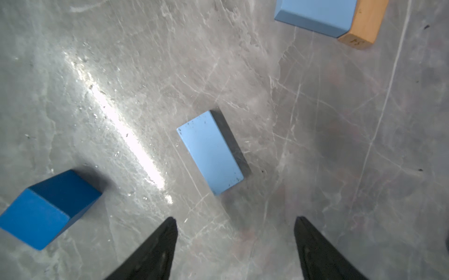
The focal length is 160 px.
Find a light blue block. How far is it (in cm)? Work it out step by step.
Position in the image: (325, 16)
Edges: (274, 18), (352, 18)
Apparent size = 352 - 274 = 78 px
Actual size ≈ 6.1 cm
Depth = focal length · actual size / apparent size = 160 · 6.1 / 78 = 12.5 cm
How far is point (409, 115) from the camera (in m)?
0.16
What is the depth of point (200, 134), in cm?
12.1
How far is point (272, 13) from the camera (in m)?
0.13
